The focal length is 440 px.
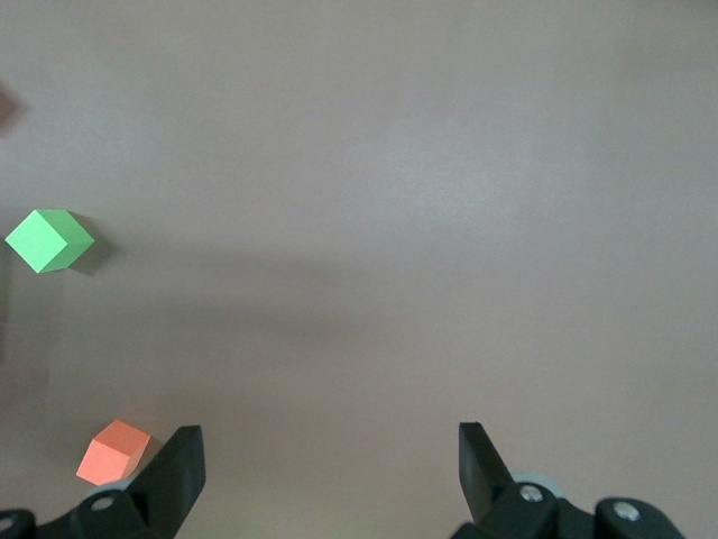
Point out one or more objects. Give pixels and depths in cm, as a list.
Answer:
- orange block (113, 451): 61.5 cm

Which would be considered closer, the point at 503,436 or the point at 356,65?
the point at 356,65

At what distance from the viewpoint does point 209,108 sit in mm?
604

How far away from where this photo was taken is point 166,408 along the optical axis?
2.195ft

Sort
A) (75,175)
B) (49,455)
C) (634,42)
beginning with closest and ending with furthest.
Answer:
(634,42) < (75,175) < (49,455)

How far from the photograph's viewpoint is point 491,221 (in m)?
0.616

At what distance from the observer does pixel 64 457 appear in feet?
2.245

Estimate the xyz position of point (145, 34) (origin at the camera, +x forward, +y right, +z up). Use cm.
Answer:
(59.3, -29.9, 32.7)

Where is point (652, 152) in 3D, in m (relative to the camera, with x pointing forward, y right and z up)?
(0.595, 0.402, 0.165)

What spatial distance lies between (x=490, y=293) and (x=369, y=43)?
0.388 m

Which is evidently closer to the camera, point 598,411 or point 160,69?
point 160,69

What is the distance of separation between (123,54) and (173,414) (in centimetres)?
53.0

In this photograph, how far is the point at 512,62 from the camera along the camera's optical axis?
1.919 feet

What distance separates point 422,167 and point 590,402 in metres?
0.432

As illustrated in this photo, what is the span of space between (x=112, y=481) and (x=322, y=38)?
68.8 cm

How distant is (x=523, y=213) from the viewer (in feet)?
2.010

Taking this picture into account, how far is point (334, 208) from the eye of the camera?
2.031ft

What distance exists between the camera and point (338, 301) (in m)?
0.638
